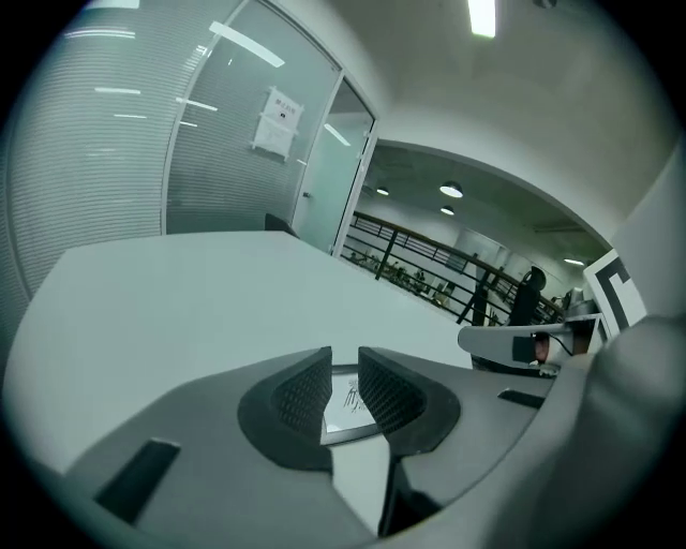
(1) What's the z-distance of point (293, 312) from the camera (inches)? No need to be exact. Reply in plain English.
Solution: Seen from the camera, point (293, 312) lies at a depth of 15 inches.
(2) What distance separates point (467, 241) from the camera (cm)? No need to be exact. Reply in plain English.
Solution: The estimated depth of point (467, 241) from the camera is 603 centimeters.
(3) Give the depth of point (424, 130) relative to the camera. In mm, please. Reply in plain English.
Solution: Point (424, 130) is at a depth of 1734 millimeters.
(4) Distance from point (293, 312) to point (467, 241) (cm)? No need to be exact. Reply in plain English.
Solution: The distance separating point (467, 241) and point (293, 312) is roughly 800 centimeters.
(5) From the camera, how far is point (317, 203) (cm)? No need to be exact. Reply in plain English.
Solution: The distance between the lens and point (317, 203) is 202 centimeters.
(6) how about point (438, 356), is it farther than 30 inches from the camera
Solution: nope
